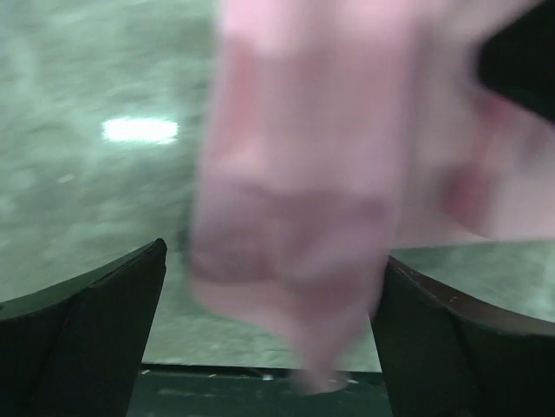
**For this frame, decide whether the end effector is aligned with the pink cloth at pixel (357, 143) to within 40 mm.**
No.

